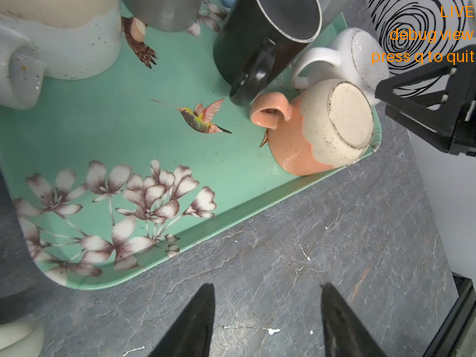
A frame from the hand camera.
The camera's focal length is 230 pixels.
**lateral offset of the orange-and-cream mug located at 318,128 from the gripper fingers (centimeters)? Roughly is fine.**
About 5 cm right.

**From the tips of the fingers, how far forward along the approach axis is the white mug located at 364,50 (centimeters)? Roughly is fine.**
24 cm along the approach axis.

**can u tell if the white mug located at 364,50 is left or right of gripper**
That's right.

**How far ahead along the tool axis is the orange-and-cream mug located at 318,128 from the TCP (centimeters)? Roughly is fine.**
15 cm more.

